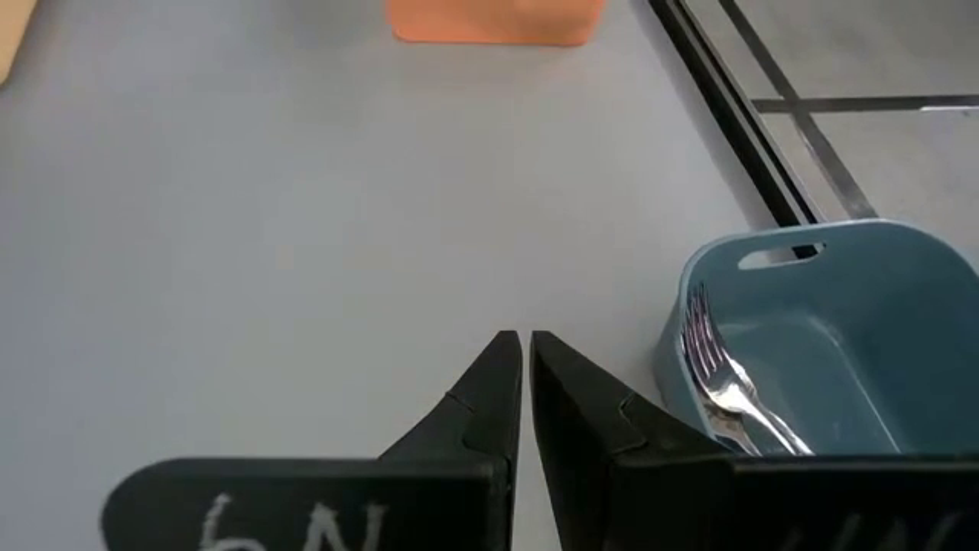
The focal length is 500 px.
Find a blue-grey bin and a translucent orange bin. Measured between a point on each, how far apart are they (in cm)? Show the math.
Blue-grey bin: at (848, 322), depth: about 27.6 cm
Translucent orange bin: at (487, 22), depth: about 40.4 cm
Difference in the image plane: about 30.7 cm
Depth difference = 40.4 - 27.6 = 12.8 cm
Total distance = sqrt(difference in the image plane^2 + depth difference^2) = sqrt(30.7^2 + 12.8^2) = 33.3 cm
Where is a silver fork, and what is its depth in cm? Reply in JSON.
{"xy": [722, 377], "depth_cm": 25.6}
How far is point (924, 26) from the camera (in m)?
2.00
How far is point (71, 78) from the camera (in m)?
0.35
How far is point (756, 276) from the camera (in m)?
0.26
